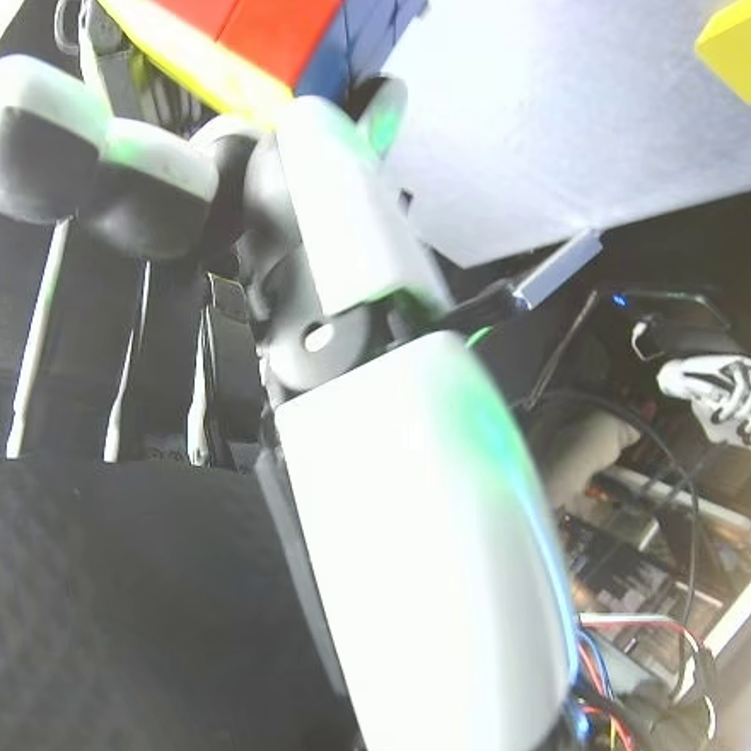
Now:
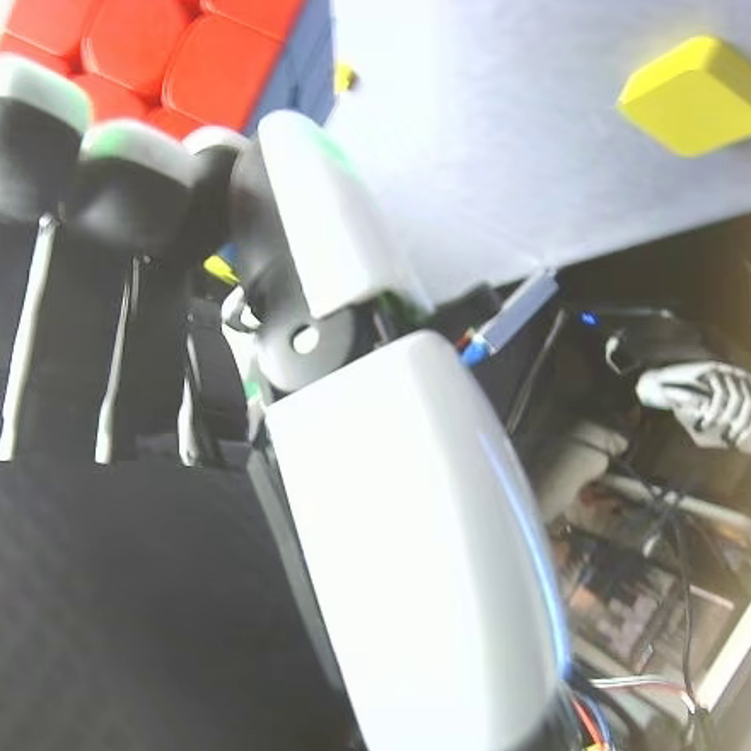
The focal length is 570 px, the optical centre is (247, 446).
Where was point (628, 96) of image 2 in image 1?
[706, 36]
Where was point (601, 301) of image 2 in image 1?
[637, 279]
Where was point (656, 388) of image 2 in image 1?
[677, 377]
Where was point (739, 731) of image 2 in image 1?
[725, 694]
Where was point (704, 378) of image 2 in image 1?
[727, 370]
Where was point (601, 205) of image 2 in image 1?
[658, 161]
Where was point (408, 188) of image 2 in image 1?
[461, 132]
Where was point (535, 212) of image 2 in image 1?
[588, 166]
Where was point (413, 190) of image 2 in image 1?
[466, 134]
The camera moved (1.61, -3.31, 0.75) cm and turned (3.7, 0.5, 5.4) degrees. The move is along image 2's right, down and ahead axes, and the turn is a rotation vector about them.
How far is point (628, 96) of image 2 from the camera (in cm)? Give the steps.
Same point in image 1: (706, 36)
Lens distortion: too large to triangulate
Depth: about 30.2 cm
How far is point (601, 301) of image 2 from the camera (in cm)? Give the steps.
Same point in image 1: (637, 279)
Lens distortion: too large to triangulate
Depth: about 117.6 cm
